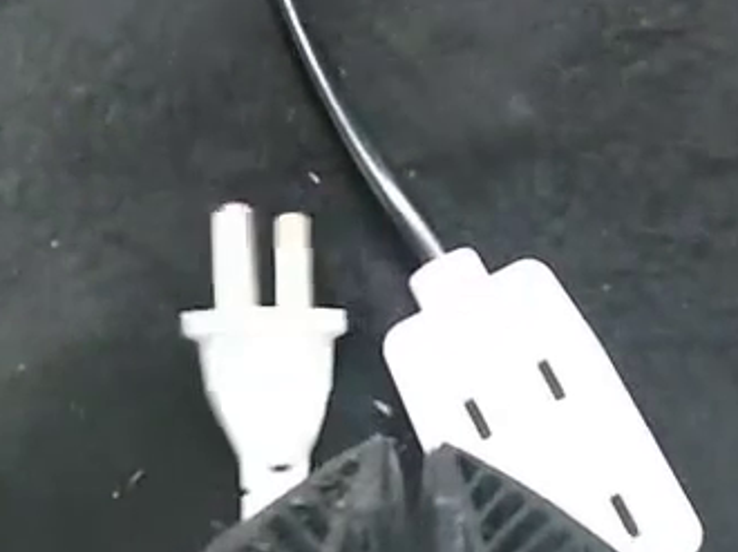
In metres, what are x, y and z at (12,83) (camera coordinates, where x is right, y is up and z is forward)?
(-0.060, 0.032, 0.184)

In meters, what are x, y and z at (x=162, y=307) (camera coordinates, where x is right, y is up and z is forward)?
(-0.034, -0.005, 0.172)

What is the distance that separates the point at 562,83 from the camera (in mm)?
171

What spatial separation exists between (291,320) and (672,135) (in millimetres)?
70

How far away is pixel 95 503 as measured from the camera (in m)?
0.167

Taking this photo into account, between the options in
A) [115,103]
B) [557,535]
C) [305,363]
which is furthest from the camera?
[115,103]

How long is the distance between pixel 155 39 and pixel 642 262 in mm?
91

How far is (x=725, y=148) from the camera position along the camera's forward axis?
0.165m

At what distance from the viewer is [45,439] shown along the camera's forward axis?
6.70 inches

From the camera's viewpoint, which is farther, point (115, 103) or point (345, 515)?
point (115, 103)

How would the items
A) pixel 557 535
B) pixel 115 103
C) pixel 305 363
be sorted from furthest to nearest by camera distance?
pixel 115 103, pixel 305 363, pixel 557 535

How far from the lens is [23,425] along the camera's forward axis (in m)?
0.171

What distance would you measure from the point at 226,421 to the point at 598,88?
0.082m

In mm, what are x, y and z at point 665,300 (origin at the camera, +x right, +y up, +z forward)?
(48, -4, 161)

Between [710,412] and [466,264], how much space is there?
4.6 centimetres

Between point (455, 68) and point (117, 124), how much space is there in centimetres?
5.8

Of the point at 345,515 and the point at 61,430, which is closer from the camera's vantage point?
the point at 345,515

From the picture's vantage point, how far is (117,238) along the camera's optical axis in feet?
0.576

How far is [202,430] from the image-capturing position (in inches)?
6.58

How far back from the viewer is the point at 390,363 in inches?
6.27

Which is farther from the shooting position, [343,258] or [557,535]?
[343,258]

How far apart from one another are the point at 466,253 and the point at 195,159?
0.049m

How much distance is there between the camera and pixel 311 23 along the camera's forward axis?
17.9cm
